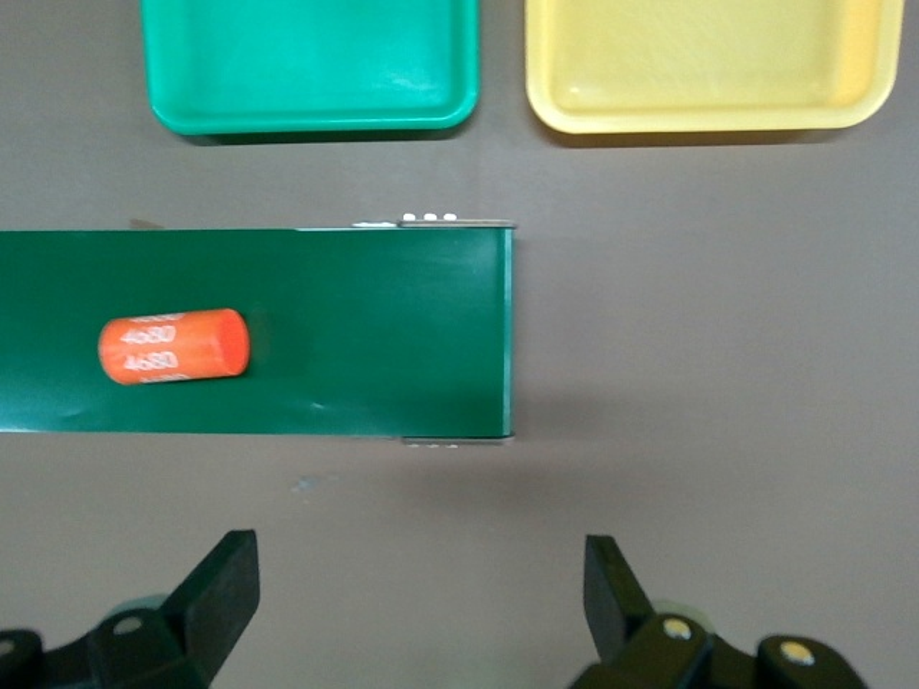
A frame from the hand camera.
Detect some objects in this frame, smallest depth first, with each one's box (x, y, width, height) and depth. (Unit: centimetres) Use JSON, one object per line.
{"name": "orange cylindrical bottle", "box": [99, 309, 151, 76], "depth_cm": 37.0}
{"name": "green plastic tray", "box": [0, 227, 513, 212], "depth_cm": 39.6}
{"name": "yellow plastic tray", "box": [527, 0, 378, 133], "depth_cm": 42.9}
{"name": "green plastic tray", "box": [141, 0, 337, 135], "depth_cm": 44.0}

